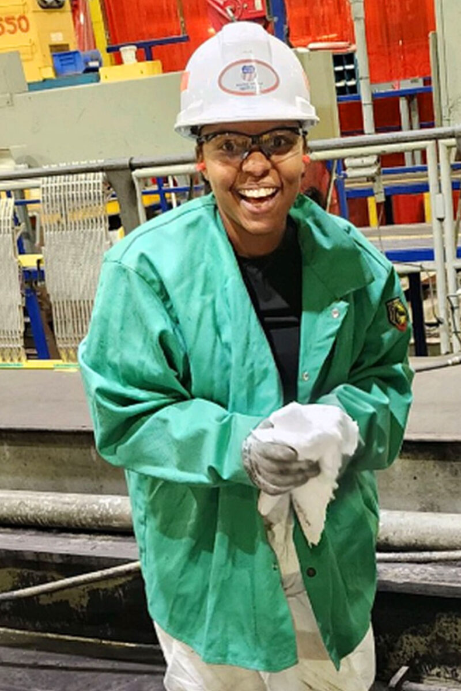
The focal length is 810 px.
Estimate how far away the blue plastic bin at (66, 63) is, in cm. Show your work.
Opposite edges: (52, 66), (85, 66)
Physical span ≈ 27.0 cm
Span in pixels = 85 - 52 = 33 px
Distance = focal length · physical span / span in pixels = 810 · 27.0 / 33 = 662.7 cm
